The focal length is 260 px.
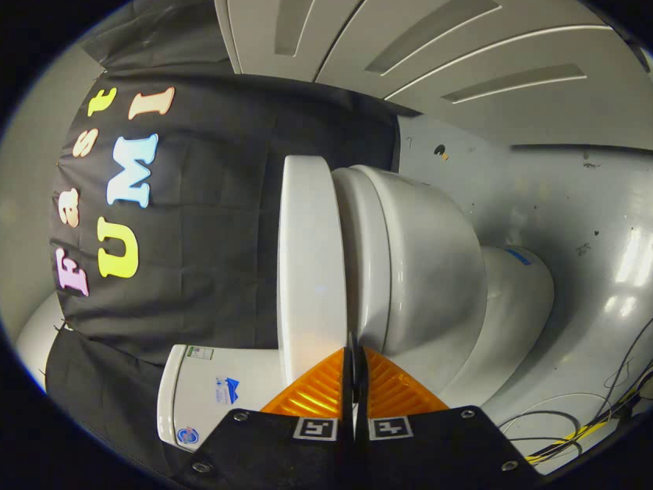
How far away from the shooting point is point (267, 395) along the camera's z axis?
35.8 cm

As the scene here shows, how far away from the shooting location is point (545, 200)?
0.340 m

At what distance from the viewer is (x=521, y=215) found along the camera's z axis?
1.303ft

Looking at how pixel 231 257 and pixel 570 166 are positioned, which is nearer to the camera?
pixel 570 166

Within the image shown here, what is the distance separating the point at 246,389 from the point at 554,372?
1.828 ft

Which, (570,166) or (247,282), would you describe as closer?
(570,166)

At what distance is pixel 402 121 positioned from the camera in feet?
2.826

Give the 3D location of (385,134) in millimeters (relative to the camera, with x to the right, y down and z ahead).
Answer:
(234, -531, 956)

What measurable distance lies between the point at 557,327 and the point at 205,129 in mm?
1293

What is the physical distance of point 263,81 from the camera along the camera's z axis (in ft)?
2.713

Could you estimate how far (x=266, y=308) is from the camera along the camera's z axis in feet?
3.430

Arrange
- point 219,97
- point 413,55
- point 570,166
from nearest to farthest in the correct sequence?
1. point 413,55
2. point 570,166
3. point 219,97

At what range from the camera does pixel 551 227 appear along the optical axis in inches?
12.91

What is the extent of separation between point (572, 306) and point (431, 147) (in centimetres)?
64.4

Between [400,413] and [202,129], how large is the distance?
1.143 meters

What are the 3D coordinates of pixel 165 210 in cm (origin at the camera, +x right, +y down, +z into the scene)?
(-68.3, -16.3, 91.7)

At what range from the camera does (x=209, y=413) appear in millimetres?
296

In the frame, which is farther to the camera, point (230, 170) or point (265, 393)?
point (230, 170)

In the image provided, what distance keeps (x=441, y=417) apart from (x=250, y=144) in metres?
1.042

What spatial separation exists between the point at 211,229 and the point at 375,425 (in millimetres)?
1019

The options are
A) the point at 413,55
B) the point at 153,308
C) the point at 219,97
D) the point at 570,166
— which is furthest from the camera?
the point at 153,308

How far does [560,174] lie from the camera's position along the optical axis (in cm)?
30.0

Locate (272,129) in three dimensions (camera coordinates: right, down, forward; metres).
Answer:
(-0.225, -0.514, 0.899)
